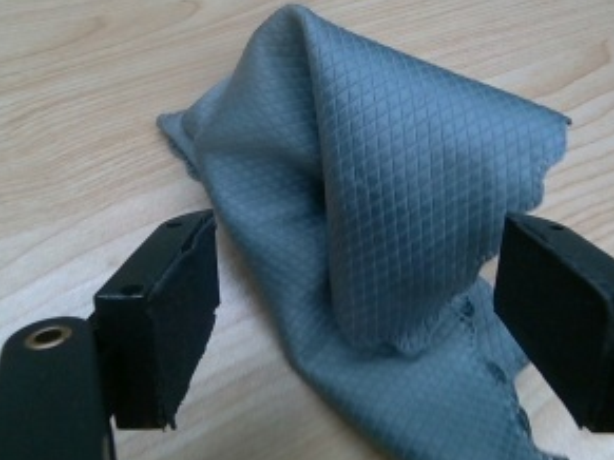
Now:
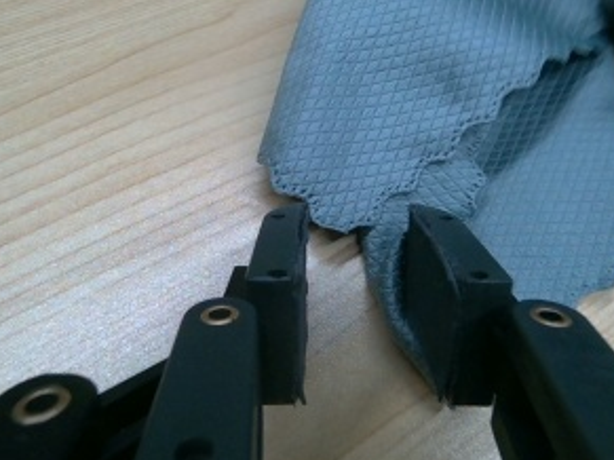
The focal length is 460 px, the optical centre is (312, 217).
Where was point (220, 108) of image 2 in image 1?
hidden
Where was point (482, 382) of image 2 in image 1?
on the gripper
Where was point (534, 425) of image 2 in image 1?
on the gripper
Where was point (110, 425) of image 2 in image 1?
on the gripper
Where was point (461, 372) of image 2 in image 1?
on the gripper
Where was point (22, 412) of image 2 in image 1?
on the gripper
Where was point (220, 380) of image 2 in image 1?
on the gripper
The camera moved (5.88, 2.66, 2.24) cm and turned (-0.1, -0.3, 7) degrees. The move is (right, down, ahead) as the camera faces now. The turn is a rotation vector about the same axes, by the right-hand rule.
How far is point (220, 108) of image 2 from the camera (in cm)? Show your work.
In image 1: hidden, so can't triangulate
Estimated depth ≈ 14.2 cm
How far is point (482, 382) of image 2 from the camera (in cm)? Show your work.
In image 1: it moves with the camera, so can't triangulate
Estimated depth ≈ 7.3 cm
